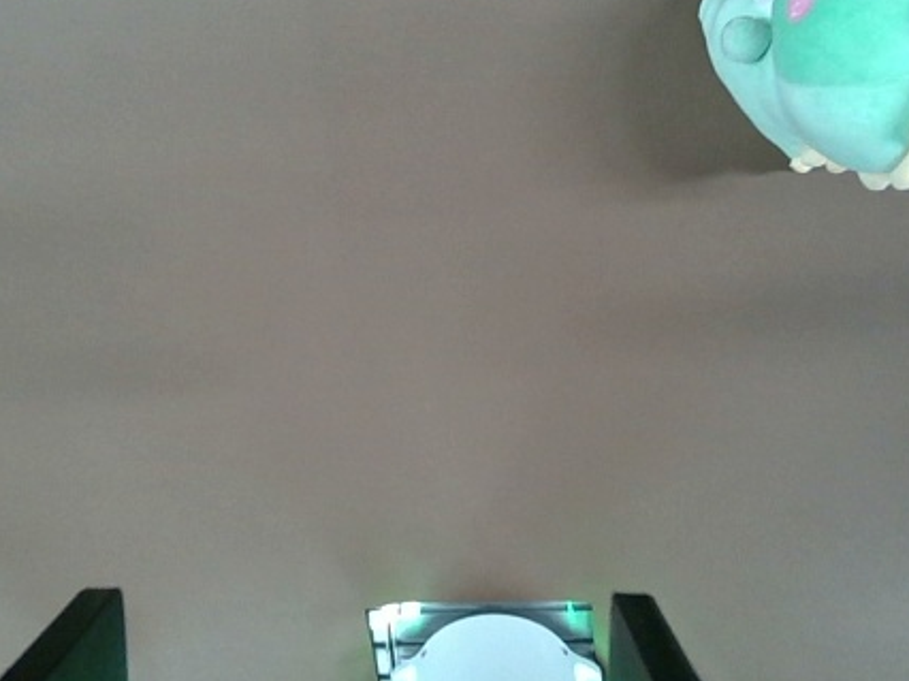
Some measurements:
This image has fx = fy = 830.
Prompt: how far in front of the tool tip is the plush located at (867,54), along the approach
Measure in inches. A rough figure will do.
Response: About 9 in.

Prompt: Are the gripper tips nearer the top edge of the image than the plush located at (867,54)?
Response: No.

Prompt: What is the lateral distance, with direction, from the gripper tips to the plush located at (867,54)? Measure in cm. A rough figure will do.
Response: Right by 21 cm.

